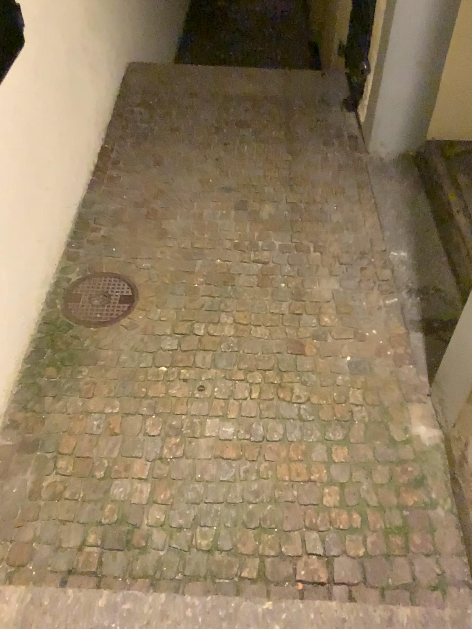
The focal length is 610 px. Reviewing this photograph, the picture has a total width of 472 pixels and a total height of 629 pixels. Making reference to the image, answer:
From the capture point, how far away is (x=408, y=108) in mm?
2811

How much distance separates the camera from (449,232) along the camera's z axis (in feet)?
8.58

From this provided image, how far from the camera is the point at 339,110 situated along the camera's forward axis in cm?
339

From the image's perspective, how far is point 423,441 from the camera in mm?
1947

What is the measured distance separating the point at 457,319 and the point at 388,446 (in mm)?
471

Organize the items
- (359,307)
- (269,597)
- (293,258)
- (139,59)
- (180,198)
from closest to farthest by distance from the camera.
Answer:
(269,597) < (359,307) < (293,258) < (180,198) < (139,59)

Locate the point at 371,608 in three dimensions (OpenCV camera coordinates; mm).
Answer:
(325, 706, 1486)

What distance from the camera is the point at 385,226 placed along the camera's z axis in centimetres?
268

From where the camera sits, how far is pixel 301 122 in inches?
130

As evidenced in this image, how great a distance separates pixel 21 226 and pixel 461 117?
6.73ft

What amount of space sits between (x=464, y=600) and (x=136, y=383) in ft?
3.90

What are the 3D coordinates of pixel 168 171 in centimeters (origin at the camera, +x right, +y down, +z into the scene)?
(-33, -70, 298)

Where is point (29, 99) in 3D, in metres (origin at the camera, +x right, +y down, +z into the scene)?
(-0.70, -0.73, 2.07)

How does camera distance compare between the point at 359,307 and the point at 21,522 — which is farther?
the point at 359,307

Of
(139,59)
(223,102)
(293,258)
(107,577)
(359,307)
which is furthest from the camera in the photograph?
(139,59)

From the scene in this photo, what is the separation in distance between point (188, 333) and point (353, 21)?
2124 mm

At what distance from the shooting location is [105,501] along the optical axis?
184cm

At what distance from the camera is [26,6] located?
200 cm

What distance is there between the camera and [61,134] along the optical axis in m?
2.44

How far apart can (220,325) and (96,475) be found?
0.71 metres

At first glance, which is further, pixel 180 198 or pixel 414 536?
pixel 180 198

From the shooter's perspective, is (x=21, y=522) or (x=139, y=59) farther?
(x=139, y=59)

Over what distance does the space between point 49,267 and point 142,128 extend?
3.95 ft
